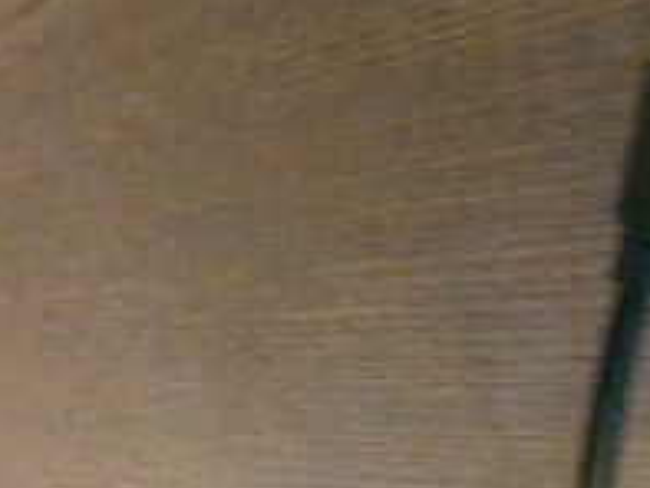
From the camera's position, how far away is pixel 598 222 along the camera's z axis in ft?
0.437

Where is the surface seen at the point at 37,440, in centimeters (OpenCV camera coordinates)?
(-7.7, 5.5, 32.0)

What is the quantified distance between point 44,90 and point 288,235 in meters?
0.083

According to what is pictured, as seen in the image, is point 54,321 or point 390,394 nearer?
point 390,394

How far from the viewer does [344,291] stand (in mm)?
182

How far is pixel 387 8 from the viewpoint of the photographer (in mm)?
152

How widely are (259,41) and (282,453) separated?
8.2 cm

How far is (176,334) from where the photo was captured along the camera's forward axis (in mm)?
234

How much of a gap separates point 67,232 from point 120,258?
2.3cm

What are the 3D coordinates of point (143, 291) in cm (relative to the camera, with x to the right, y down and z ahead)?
(-3.7, 1.0, 24.0)

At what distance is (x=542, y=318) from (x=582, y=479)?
23 millimetres

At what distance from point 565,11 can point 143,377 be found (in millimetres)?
154

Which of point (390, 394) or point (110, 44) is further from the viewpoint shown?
point (110, 44)

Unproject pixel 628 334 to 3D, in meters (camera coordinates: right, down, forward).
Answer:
(0.036, 0.011, 0.125)

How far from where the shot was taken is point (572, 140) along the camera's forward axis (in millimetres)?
132

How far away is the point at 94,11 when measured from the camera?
218 mm

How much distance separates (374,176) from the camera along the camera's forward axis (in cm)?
16.6

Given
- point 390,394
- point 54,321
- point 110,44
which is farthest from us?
point 54,321

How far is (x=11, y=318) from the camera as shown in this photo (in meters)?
0.305

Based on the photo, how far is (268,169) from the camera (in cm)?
18.8

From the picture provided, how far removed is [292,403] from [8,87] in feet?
0.341

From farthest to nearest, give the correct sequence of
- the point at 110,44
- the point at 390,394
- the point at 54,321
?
1. the point at 54,321
2. the point at 110,44
3. the point at 390,394
